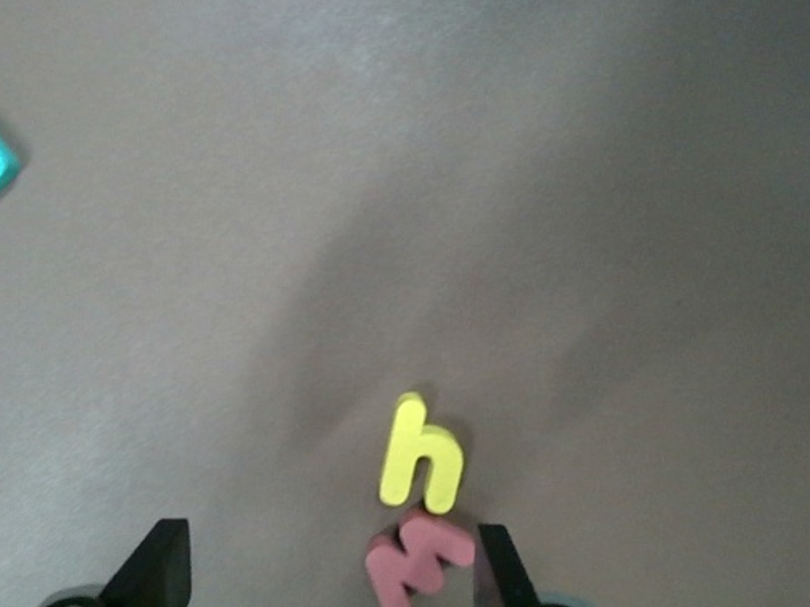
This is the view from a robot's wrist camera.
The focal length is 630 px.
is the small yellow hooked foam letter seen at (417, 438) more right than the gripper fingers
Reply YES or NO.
YES
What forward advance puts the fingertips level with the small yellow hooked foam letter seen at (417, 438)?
approximately 2.6 cm
